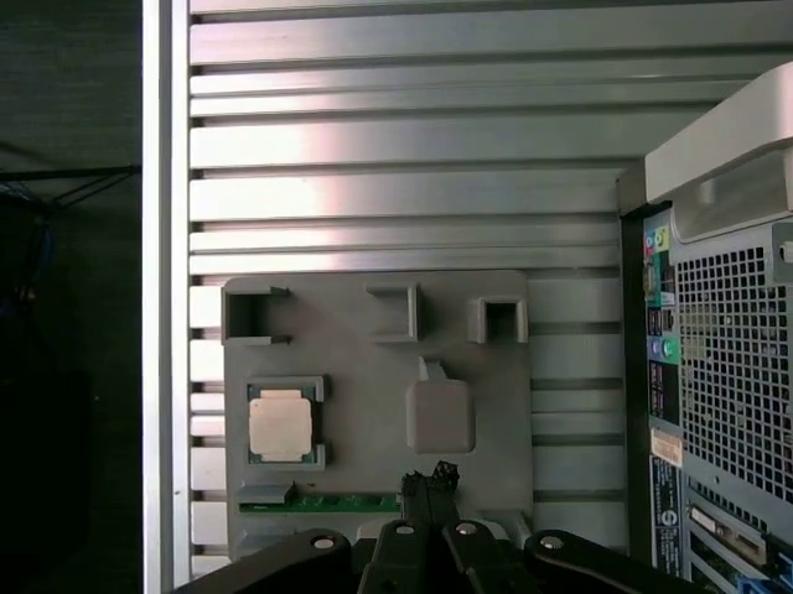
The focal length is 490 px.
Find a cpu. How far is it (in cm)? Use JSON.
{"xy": [281, 425], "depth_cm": 33.6}
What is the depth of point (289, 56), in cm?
36.5
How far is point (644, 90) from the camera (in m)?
0.35
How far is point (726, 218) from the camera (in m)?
0.25
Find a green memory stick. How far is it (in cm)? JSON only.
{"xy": [341, 503], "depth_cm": 33.3}
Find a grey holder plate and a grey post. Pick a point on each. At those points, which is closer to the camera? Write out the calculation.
Grey holder plate: at (373, 359), depth ~ 35.0 cm
Grey post: at (440, 415), depth ~ 20.8 cm
Comparison: 20.8 < 35.0
Answer: grey post
